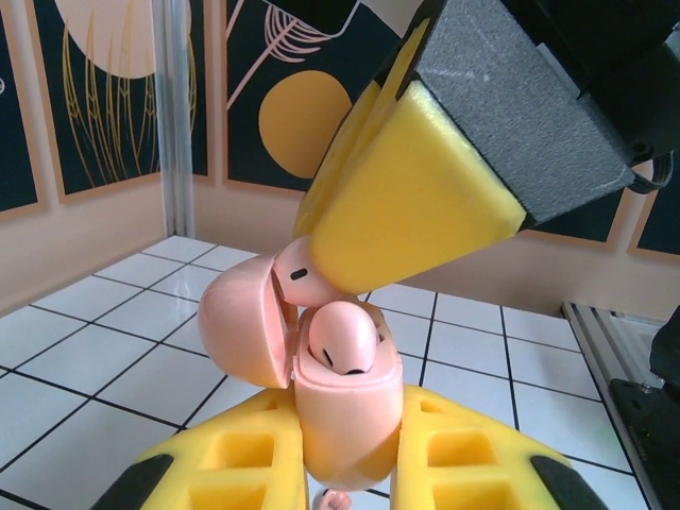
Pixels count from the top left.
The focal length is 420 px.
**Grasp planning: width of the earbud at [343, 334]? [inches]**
0.5 in

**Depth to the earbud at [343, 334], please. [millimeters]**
76 mm

